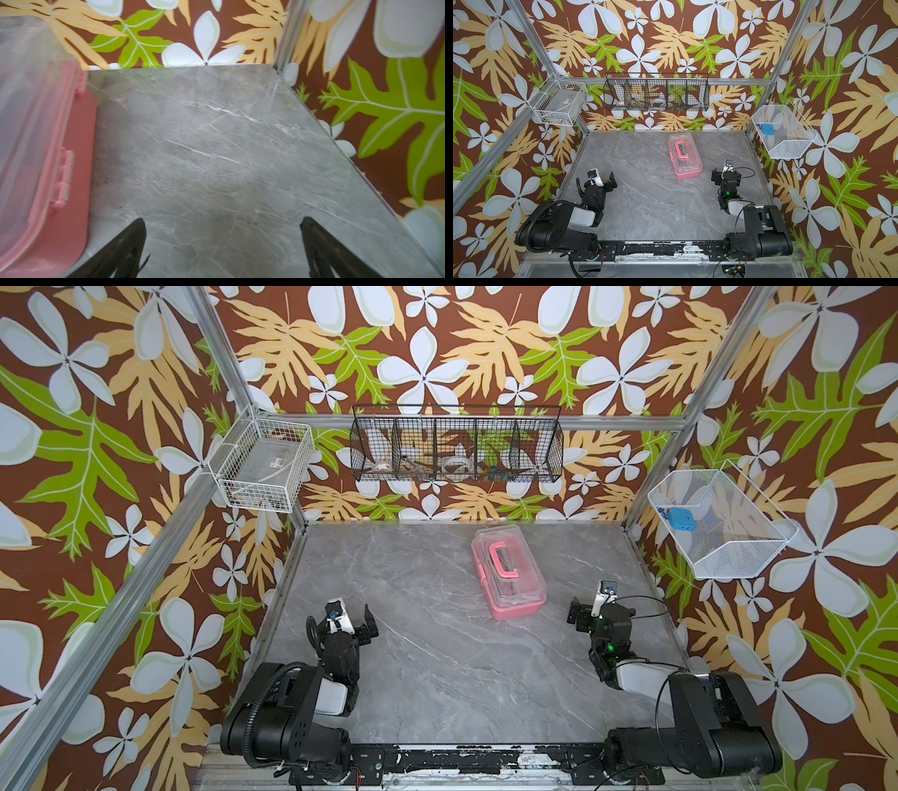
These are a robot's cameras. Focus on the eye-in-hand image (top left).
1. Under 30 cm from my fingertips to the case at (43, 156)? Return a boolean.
true
